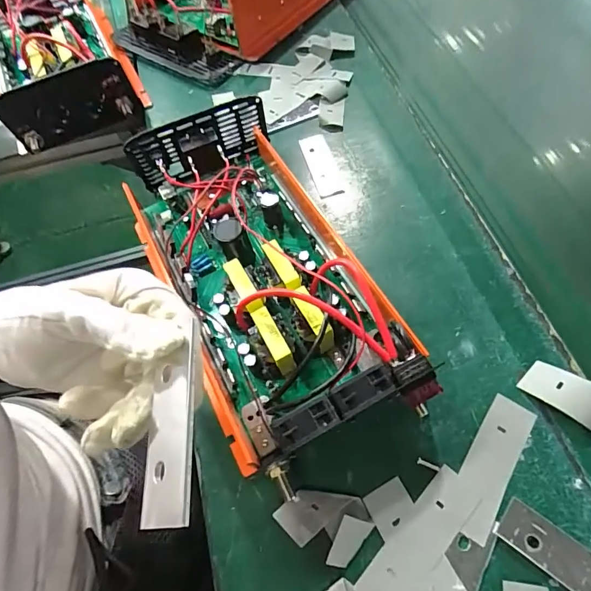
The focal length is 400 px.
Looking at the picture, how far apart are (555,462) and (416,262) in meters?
0.176

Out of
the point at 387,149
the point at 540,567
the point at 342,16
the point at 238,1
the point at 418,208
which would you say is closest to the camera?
the point at 540,567

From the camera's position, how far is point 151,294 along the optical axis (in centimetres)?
19.8

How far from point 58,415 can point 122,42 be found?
459 mm

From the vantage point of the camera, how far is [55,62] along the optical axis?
46.8cm

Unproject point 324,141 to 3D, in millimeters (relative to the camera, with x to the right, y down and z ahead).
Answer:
(32, -162, 413)

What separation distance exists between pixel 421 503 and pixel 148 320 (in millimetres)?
206

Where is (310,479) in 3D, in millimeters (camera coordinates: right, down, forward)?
(12, 126, 271)

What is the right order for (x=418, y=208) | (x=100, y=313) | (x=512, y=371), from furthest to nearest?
(x=418, y=208)
(x=512, y=371)
(x=100, y=313)

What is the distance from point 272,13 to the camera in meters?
0.462

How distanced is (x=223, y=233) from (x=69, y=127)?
27.5 cm

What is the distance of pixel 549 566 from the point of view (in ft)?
0.738

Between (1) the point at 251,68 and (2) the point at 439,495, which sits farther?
(1) the point at 251,68

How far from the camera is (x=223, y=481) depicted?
0.913ft

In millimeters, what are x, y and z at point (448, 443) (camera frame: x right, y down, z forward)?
(107, 102, 268)

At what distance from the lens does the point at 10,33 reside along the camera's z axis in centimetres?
52.7

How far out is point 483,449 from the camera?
0.865 ft

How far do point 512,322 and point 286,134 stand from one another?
299 millimetres

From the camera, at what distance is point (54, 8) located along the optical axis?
52.9 cm

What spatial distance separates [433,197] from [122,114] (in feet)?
1.141

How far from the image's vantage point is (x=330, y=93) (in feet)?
1.428

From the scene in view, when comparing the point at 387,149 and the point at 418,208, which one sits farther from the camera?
the point at 387,149

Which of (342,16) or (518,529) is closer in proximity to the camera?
(518,529)
